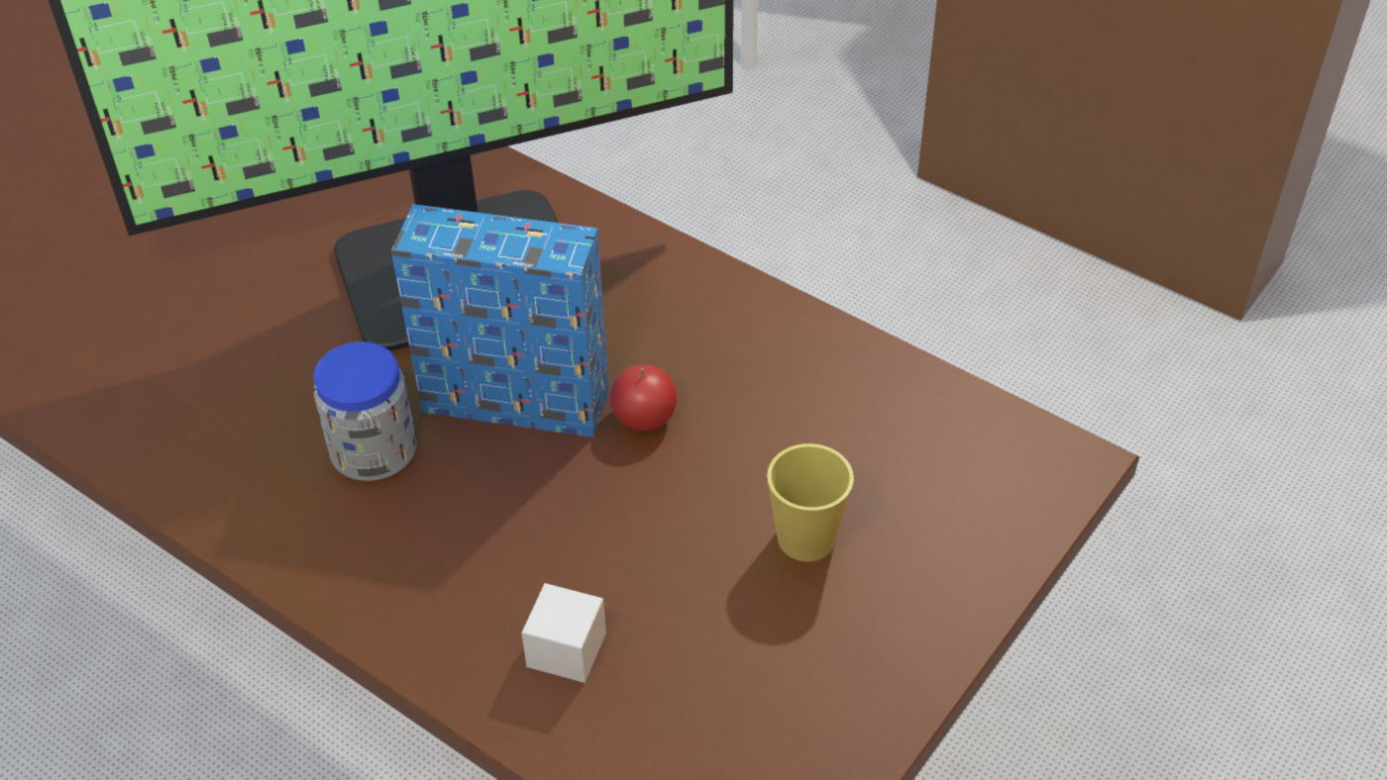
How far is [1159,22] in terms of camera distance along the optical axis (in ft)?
7.783

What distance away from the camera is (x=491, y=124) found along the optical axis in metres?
1.572

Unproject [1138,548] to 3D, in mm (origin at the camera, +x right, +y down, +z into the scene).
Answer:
(603, 215, 2330)

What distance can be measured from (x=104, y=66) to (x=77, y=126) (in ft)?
1.613

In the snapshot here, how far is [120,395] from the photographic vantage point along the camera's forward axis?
5.196ft

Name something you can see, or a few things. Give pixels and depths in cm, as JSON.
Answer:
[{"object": "monitor", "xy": [367, 101], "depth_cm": 150.7}, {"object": "cube", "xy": [564, 633], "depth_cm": 134.2}]

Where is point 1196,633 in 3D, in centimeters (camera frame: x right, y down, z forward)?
(65.3, 31.7, 223.7)

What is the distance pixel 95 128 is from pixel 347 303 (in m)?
0.313

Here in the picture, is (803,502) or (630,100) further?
(630,100)

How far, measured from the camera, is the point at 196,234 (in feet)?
5.679

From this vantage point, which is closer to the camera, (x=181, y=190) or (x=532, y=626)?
(x=532, y=626)

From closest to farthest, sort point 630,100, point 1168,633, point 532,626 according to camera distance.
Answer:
1. point 532,626
2. point 630,100
3. point 1168,633

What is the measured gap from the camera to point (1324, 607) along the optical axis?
2.263 m

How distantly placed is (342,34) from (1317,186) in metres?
1.906

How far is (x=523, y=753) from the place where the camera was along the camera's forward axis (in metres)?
1.327

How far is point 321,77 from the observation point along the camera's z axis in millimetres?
1473

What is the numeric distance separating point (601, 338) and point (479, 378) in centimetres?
11.4

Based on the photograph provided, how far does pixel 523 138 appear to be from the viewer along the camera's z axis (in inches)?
62.87
